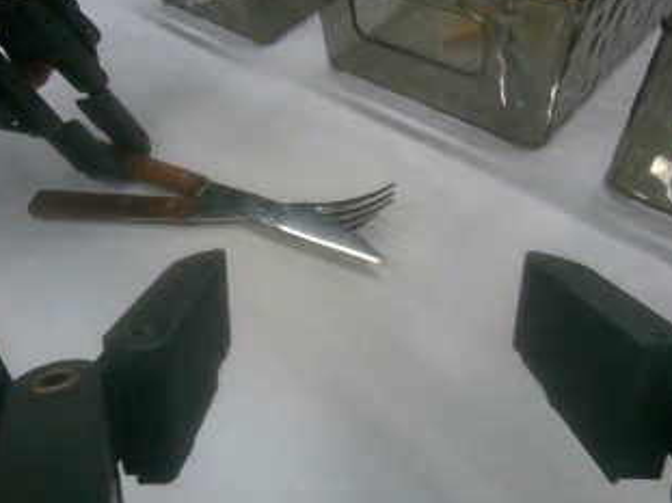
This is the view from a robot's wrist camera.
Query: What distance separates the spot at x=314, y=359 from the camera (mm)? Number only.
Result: 187
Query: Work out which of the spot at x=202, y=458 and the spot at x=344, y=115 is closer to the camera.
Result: spot at x=202, y=458
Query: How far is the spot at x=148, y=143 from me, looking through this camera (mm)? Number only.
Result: 276
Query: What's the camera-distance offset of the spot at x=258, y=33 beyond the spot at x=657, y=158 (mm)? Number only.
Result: 142
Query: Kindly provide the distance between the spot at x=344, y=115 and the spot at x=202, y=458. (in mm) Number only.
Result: 196
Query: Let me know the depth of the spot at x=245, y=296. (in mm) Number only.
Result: 210
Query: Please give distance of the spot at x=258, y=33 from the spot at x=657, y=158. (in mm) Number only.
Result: 260
